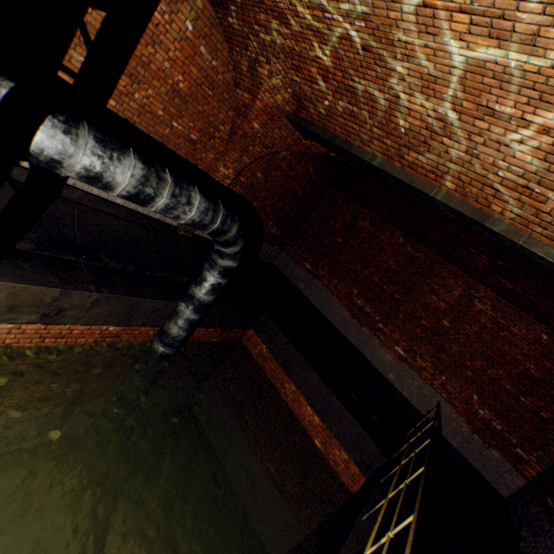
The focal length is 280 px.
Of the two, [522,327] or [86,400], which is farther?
[522,327]

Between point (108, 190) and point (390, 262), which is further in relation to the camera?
point (390, 262)

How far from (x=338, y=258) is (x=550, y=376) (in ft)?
20.3

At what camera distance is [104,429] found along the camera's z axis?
647 cm

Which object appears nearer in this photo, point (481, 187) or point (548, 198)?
point (548, 198)

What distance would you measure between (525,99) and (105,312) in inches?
233

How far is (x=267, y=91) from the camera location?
527 cm

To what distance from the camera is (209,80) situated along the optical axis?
5555 mm

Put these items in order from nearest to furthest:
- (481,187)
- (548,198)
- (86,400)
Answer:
(548,198) → (481,187) → (86,400)

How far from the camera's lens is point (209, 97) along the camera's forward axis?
18.9 ft

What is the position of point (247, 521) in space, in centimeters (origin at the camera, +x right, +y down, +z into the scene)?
(-80, 657, 744)

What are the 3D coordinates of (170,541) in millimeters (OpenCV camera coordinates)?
(-2568, 6403, 6707)

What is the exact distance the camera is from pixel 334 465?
21.8 ft

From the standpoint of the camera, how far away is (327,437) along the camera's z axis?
685 cm

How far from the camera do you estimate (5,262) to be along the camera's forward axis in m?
3.75

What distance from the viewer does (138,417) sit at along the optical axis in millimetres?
7824

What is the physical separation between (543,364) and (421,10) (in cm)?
809

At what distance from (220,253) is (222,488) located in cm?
711

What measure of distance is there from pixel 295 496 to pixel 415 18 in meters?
9.07

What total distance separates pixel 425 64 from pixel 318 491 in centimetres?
835

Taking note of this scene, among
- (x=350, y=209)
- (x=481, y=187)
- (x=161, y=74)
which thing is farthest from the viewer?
(x=350, y=209)

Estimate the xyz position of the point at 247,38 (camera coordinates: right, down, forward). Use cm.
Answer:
(-51, -405, 470)

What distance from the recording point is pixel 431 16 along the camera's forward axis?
2227mm
